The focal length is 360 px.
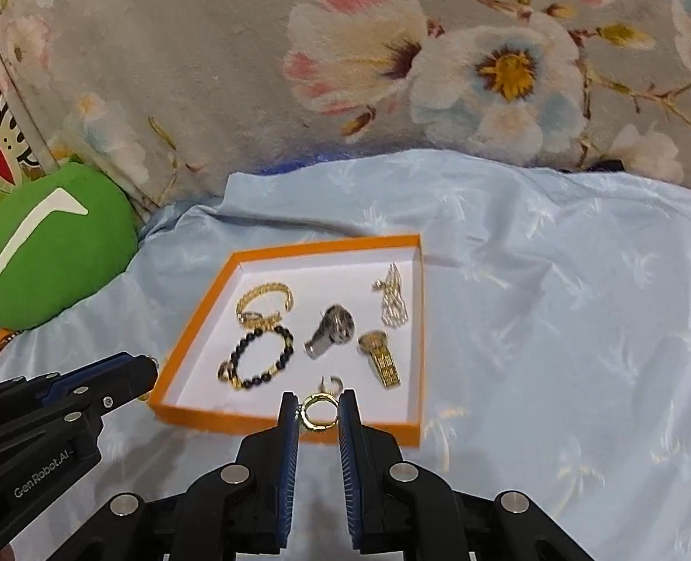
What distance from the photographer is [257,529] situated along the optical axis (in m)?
0.057

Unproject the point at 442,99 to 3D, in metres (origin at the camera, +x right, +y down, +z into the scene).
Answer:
(0.117, -0.216, 0.380)

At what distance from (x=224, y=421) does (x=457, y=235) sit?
0.274 m

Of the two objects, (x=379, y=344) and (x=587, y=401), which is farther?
(x=379, y=344)

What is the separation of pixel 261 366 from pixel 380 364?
103mm

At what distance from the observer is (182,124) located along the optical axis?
17.73 inches

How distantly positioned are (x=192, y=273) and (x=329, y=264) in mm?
183

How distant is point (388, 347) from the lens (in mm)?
282

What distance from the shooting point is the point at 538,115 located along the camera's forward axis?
359 millimetres

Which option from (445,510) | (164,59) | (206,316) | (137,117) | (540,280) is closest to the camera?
(445,510)

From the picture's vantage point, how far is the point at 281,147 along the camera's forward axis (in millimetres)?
478

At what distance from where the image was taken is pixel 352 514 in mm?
64

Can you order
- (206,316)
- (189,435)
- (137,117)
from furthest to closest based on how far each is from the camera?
(137,117)
(206,316)
(189,435)

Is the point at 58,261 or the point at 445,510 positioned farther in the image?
the point at 58,261

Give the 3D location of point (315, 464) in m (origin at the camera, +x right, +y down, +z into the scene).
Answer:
(-0.018, 0.120, 0.213)

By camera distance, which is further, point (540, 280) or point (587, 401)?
point (540, 280)

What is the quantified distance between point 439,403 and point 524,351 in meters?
0.078

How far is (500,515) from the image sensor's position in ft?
0.187

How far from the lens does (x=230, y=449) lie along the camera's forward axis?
23.0 cm

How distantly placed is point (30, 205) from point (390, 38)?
24.50 inches

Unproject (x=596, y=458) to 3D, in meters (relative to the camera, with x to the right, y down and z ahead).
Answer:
(0.163, 0.106, 0.167)

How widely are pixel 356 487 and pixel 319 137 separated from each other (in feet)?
1.486

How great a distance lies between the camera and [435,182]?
1.265ft
